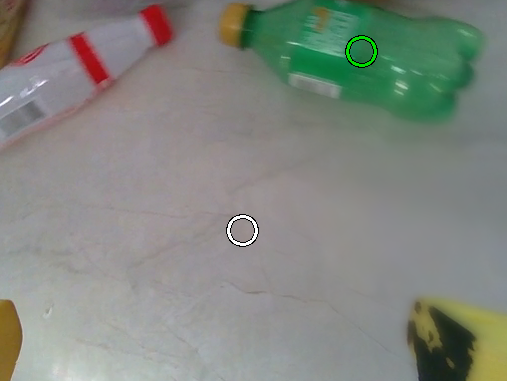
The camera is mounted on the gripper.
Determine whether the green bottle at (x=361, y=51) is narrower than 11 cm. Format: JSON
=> {"value": true}
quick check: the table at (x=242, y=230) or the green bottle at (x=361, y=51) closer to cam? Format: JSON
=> {"value": "green bottle"}
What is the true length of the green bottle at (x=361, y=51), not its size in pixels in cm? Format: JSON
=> {"value_cm": 16.1}
